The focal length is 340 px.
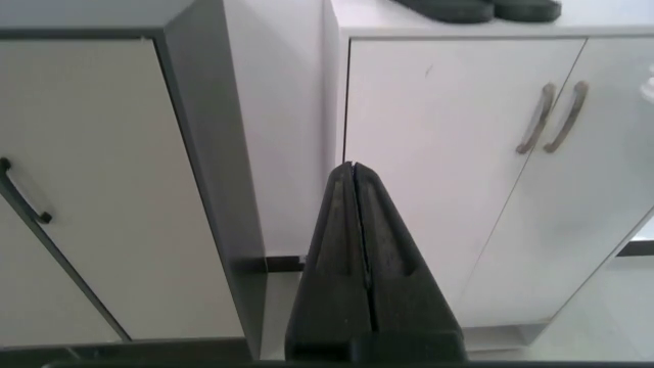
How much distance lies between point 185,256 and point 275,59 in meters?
0.35

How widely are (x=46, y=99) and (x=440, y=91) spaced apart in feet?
1.30

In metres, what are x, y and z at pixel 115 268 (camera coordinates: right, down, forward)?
(-0.326, 0.123, 0.512)

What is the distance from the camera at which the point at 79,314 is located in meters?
0.59

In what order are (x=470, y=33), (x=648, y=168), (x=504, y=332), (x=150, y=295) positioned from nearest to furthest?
(x=470, y=33) < (x=648, y=168) < (x=150, y=295) < (x=504, y=332)

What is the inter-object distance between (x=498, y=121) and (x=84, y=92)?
0.43m

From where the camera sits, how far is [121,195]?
416 mm

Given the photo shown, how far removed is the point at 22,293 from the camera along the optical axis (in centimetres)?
54.4

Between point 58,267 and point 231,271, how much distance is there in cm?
25.7

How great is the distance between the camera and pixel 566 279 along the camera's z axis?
59.9 centimetres

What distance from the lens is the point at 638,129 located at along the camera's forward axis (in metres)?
0.39

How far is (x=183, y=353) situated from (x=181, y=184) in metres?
0.53

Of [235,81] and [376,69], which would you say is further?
[235,81]

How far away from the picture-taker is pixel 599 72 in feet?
1.11

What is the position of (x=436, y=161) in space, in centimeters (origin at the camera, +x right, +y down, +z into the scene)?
(13.1, -3.3, 39.7)

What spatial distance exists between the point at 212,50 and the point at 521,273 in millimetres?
607

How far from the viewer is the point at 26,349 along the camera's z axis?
668 millimetres

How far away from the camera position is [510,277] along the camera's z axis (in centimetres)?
58.0

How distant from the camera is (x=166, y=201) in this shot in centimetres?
42.6

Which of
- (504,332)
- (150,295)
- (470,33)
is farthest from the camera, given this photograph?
(504,332)

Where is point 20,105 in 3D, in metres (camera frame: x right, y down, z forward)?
(-0.309, -0.084, 0.333)

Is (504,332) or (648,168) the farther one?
(504,332)

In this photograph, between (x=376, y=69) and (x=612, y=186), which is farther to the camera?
(x=612, y=186)
